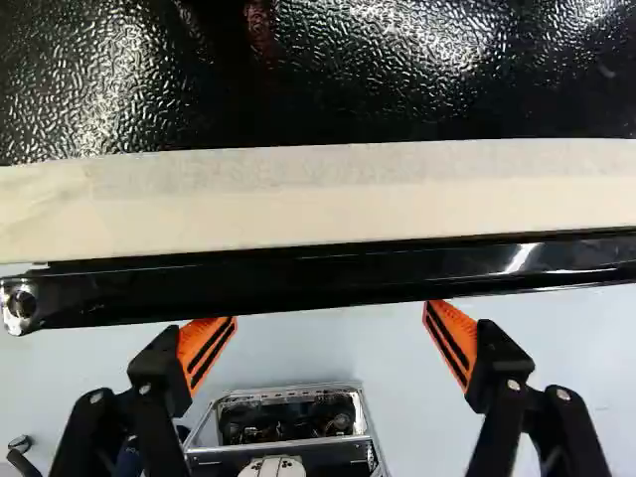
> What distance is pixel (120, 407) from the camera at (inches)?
~4.0 in
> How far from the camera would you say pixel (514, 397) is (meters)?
~0.099 m
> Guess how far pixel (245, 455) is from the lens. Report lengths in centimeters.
~60.5 cm
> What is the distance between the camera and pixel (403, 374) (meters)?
~0.959 m
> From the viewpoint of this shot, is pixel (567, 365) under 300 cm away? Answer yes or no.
yes
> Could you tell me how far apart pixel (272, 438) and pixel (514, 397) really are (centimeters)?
~91.8 cm
